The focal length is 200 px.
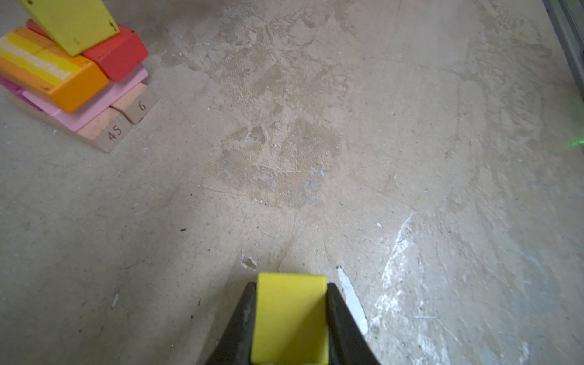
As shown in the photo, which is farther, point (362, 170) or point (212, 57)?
point (212, 57)

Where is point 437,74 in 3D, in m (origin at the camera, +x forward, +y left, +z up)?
(0.195, -0.140, 0.094)

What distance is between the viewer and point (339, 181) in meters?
0.144

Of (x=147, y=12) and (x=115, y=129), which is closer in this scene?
(x=115, y=129)

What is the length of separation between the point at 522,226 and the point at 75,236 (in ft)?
0.934

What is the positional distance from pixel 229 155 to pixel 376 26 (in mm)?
205

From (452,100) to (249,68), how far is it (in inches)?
7.19

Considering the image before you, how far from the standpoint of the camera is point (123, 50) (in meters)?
0.121

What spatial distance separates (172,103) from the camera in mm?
161

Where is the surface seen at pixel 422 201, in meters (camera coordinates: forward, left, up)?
(0.142, -0.091, -0.014)

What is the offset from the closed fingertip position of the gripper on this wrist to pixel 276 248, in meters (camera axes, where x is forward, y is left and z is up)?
(0.029, 0.008, 0.012)

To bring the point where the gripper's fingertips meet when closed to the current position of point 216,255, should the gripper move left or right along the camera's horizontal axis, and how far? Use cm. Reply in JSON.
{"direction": "left", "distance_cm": 4.3}

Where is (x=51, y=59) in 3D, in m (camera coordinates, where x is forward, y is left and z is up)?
(0.111, 0.130, 0.061)

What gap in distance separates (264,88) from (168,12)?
0.445 feet

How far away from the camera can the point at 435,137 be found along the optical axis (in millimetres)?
165

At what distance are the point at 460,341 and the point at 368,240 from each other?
66mm

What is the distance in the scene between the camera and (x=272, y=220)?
130 mm

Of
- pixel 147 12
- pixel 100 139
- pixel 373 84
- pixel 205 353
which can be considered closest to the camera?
pixel 205 353

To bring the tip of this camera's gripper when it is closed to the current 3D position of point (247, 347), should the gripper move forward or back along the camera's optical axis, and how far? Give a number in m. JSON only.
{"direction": "back", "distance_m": 0.020}

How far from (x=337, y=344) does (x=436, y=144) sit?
0.517ft

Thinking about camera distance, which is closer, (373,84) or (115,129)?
(115,129)

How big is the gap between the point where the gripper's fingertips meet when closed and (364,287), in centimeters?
5.0

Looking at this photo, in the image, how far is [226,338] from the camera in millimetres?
64

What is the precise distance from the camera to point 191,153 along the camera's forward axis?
0.145m

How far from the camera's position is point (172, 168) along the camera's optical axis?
0.457 feet

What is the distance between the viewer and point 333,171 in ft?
0.481

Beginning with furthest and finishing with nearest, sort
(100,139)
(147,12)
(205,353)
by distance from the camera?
(147,12) > (100,139) > (205,353)
